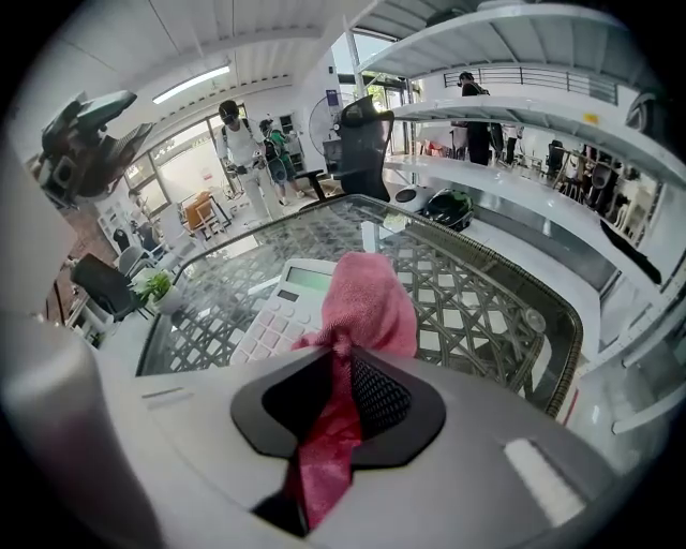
Which is closer to where the photo was taken from, point <459, 334> or point <430, 263>?
point <459, 334>
Not the pixel distance, the real one: how far is point <418, 228> from point <389, 160>?
1.166 m
I need the actual distance from point <472, 282> to point <212, 149>, not the on-screen one.
5.158 m
Along the viewing direction, how far away is point <389, 160>?
1.139 m
